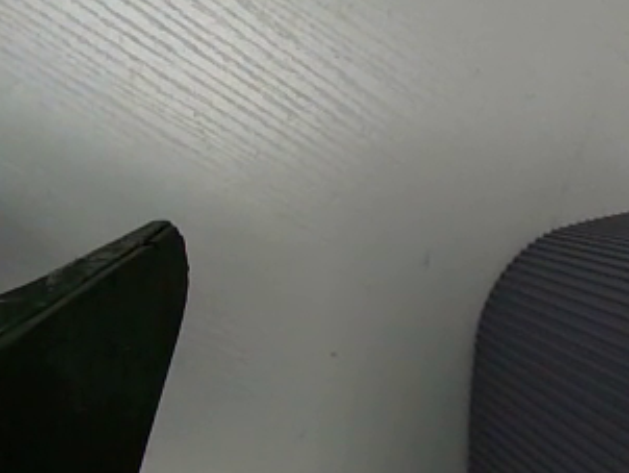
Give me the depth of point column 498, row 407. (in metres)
0.335 m
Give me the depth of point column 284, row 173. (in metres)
0.305 m
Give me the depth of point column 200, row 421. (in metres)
0.311 m
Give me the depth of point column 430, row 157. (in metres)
0.326 m
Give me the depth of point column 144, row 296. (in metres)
0.137 m
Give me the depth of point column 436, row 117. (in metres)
0.324 m
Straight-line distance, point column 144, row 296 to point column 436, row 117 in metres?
0.210 m
